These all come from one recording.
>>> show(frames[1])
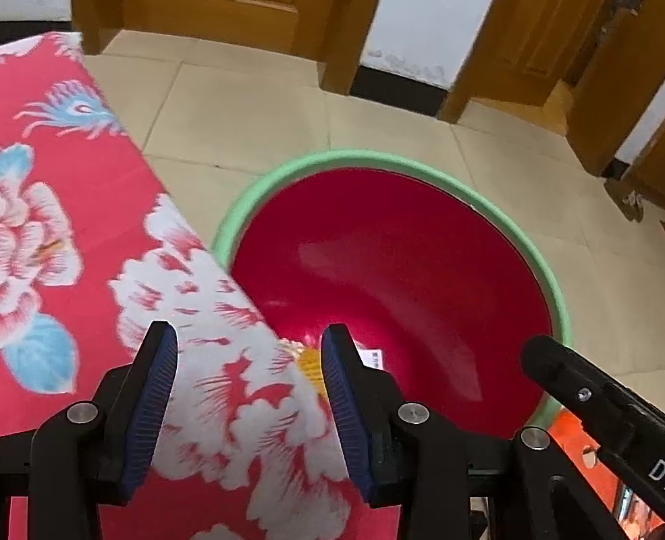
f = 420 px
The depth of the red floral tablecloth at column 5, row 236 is 6.4 inches.
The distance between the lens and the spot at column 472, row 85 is 52.4 inches.
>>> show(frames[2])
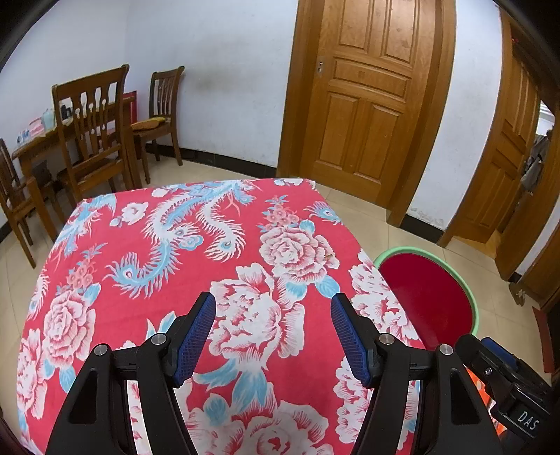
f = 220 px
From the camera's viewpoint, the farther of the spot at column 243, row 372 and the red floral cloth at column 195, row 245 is the red floral cloth at column 195, row 245.
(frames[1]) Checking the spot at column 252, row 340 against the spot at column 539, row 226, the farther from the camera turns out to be the spot at column 539, row 226.
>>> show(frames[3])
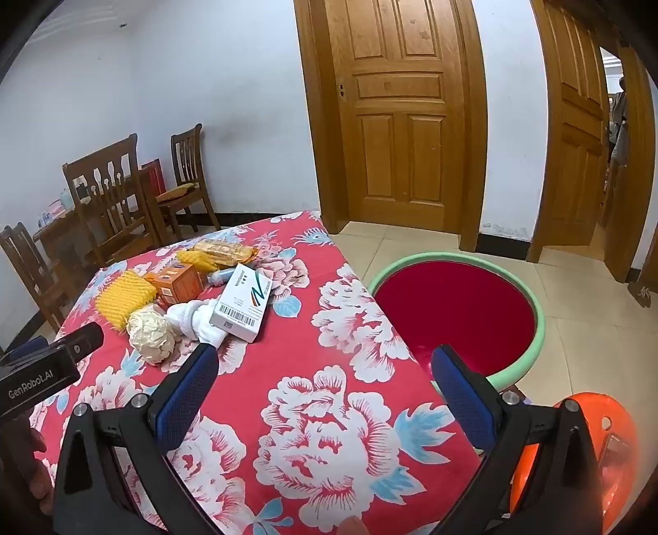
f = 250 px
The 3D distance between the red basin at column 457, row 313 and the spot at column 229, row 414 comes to 15.3 inches.
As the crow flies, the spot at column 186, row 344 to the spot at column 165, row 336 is 1.3 inches.
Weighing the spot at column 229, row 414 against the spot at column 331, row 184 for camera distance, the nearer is the spot at column 229, row 414.
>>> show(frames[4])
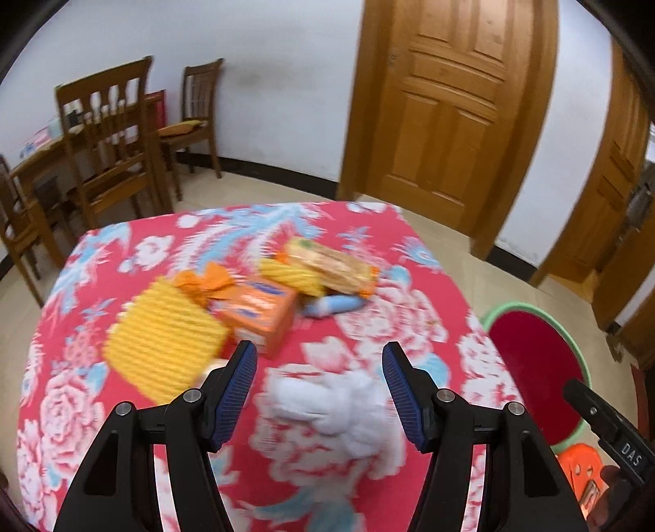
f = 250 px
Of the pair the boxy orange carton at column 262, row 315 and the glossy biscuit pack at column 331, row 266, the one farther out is the glossy biscuit pack.
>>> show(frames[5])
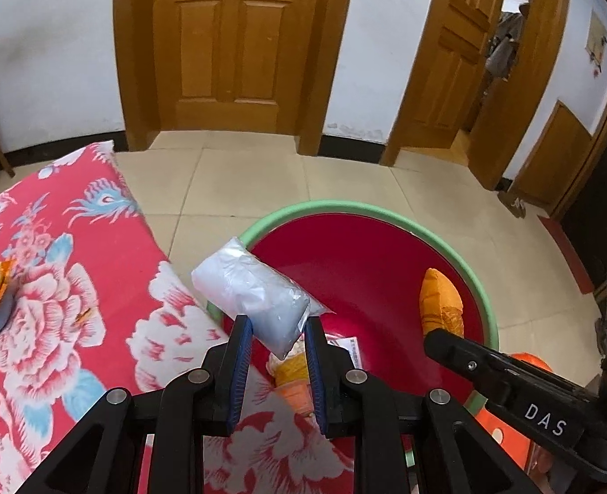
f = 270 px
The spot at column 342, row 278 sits 13.6 inches from the camera.
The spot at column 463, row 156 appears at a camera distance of 73.6 inches.
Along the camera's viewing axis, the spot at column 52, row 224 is 6.7 inches out.
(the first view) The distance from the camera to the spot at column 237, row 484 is 5.7 inches.
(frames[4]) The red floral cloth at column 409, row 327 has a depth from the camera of 9.6 inches.
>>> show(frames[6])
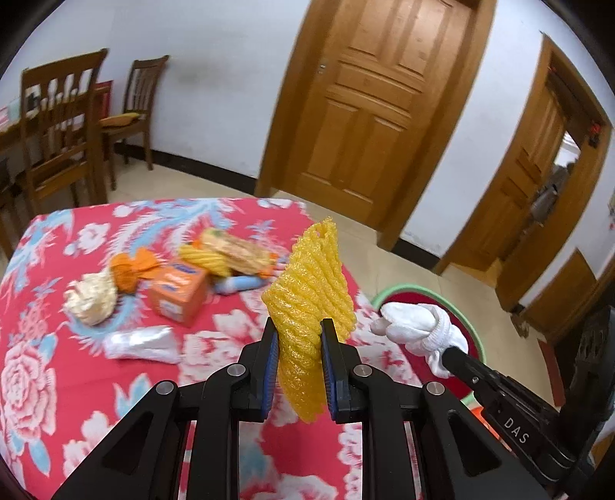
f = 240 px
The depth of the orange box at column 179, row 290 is 7.8 inches.
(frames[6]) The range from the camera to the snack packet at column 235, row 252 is 10.1 inches.
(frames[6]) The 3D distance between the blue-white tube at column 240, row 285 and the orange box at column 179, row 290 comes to 3.2 inches.
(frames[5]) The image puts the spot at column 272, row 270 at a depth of 5.3 inches.
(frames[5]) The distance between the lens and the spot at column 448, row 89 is 55.6 inches.
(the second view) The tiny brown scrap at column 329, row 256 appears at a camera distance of 12.4 inches.
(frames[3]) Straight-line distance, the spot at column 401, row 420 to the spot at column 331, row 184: 58.9 inches.
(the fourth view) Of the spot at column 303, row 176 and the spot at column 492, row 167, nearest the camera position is the spot at column 492, row 167.
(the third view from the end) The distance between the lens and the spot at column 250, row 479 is 5.3 inches.
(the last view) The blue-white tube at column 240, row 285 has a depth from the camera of 10.5 inches.
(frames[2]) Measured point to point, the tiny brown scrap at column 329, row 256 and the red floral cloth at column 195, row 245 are 7.8 inches apart.
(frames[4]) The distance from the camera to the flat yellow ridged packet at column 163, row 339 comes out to 6.0 inches.
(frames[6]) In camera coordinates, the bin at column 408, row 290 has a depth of 16.1 inches.
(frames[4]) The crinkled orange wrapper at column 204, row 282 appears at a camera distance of 9.4 inches.
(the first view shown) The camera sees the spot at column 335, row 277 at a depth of 16.2 inches.
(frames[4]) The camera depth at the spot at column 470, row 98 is 36.3 inches.
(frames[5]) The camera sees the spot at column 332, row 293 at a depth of 14.5 inches.
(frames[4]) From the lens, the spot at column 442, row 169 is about 50.2 inches away.
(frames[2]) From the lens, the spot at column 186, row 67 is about 49.3 inches away.
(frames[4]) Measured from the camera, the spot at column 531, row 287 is 45.9 inches away.
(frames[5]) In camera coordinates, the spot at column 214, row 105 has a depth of 49.5 inches.
